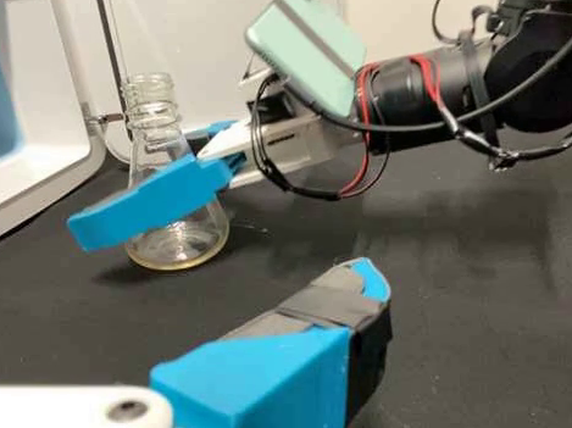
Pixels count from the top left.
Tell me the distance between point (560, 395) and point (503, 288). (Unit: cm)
9.2 centimetres or so.

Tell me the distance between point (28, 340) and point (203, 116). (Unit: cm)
33.2 centimetres or so.

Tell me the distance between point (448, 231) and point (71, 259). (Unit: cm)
29.8 centimetres or so.

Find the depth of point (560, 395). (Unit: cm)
Estimated at 26.6 centimetres.

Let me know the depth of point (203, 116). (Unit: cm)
It's 60.8 centimetres away.

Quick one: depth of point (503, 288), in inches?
Roughly 13.7 inches from the viewpoint.

